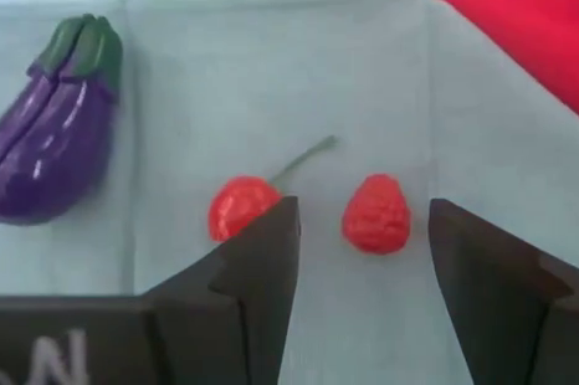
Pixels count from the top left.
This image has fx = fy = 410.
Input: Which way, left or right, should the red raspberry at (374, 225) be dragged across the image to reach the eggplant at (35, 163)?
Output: left
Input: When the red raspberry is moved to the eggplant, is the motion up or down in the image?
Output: up
